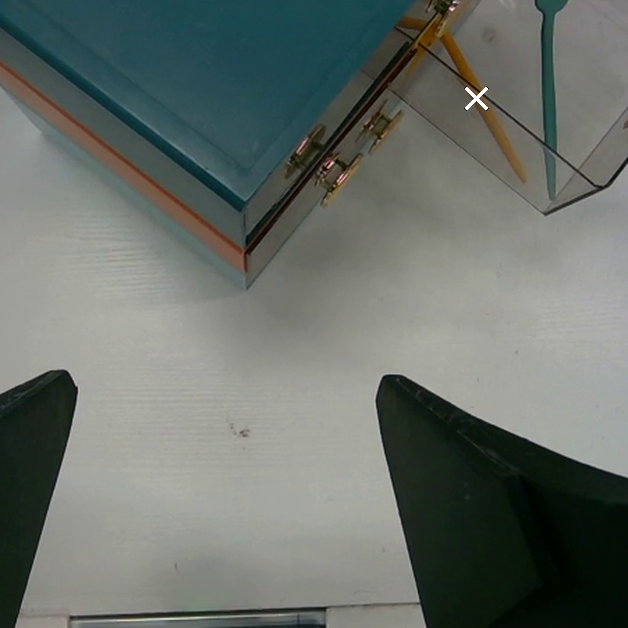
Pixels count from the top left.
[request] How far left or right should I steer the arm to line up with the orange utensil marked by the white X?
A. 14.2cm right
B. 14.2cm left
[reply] A
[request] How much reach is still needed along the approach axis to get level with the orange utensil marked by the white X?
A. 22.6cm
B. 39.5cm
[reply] A
